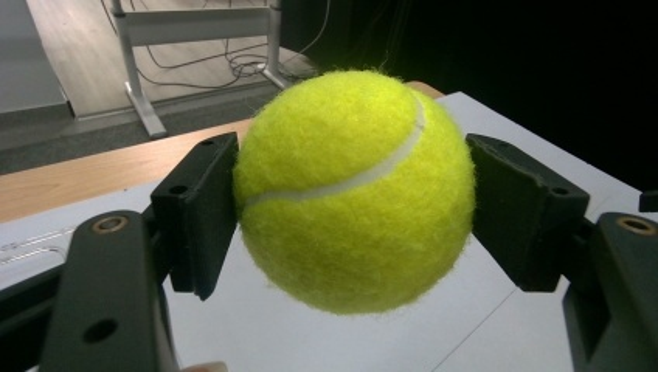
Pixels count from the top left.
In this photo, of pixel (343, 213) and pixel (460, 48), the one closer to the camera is pixel (343, 213).
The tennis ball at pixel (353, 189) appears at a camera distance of 0.078 m.
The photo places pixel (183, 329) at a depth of 0.244 m.
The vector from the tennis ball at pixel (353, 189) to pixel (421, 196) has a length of 0.016 m.
